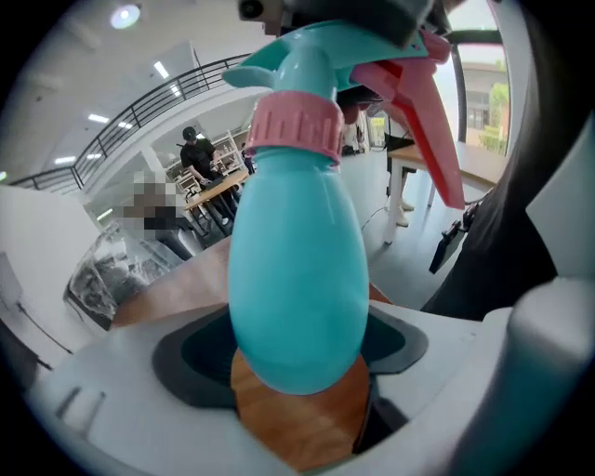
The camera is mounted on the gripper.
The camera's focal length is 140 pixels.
**Question:** Which one is farther, camera-wise: the spot at pixel <400, 299> or the spray bottle near <297, 278>?
**Answer:** The spot at pixel <400, 299>.

**Question:** What's the distance to the spot at pixel <318, 232> from the camera position (millimeters)?
**Answer:** 43mm.

**Question:** Q: distance between the spray bottle near <297, 278> and the spot at pixel <357, 138> (millimeters)?
**Answer:** 4649mm.

**Question:** camera distance: the spot at pixel <201, 271> less than the spot at pixel <244, 325>? (Y/N)
**Answer:** N.

**Question:** Give the 3D distance separating the spot at pixel <415, 231> and the spot at pixel <318, 232>. (in millimeters)
**Answer:** 1563mm.

**Question:** Find the depth of the spot at pixel <357, 138>. (in millimeters)
**Answer:** 3372mm.

